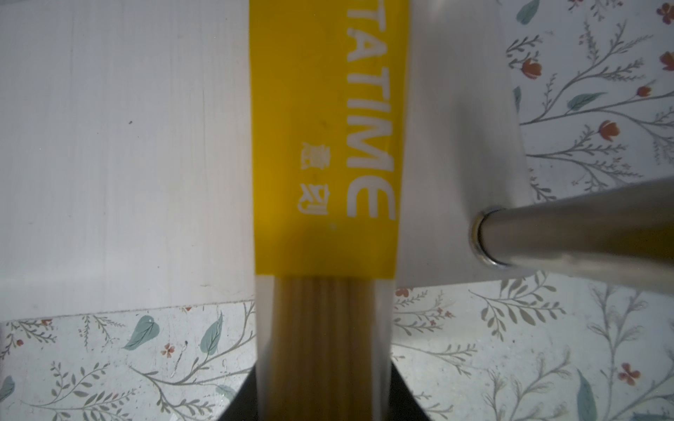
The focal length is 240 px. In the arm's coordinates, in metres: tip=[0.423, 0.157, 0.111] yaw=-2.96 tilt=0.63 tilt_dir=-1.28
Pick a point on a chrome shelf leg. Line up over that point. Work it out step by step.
Chrome shelf leg: pixel (565, 233)
Spot straight below the gripper: (327, 316)
Error right in the image ≈ 0.084 m
Error up in the image ≈ 0.037 m
Image right, in the arm's axes = (cos(yaw), sin(yaw)) = (cos(-2.96), sin(-2.96)) = (-0.984, -0.181)
Image up, in the arm's axes = (-sin(yaw), cos(yaw)) = (0.181, -0.984)
Move = error right × image right + error up × image up = 0.084 × (-0.984, -0.181) + 0.037 × (0.181, -0.984) = (-0.076, -0.052) m
Target = tip + move = (0.423, 0.157) + (-0.076, -0.052) = (0.347, 0.105) m
Distance to move = √((-0.076)² + (-0.052)²) = 0.092 m
Lined up before moving (within 0.02 m)? 0.092 ≥ 0.02, so no
